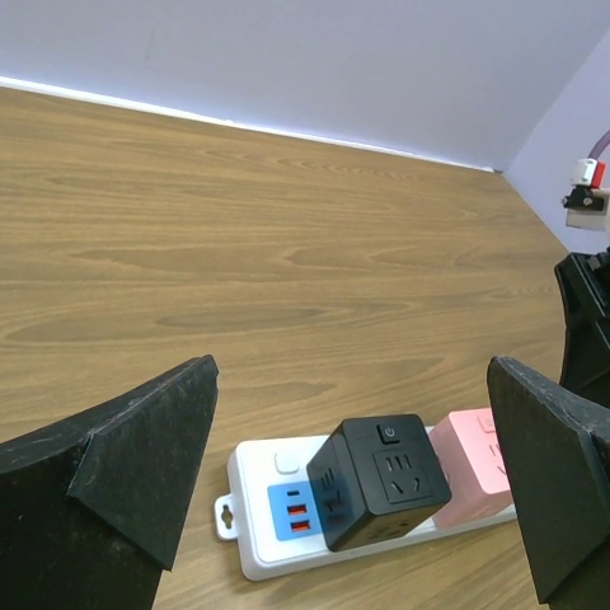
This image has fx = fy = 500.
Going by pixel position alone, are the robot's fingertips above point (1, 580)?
Yes.
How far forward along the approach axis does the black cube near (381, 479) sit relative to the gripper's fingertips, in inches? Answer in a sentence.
Along where the gripper points, the separation between its tips and the black cube near (381, 479) is 0.8 inches.
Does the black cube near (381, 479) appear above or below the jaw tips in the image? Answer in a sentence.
In the image, the black cube near (381, 479) is below the jaw tips.
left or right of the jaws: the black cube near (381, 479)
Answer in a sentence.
With respect to the fingers, the black cube near (381, 479) is located on the right.
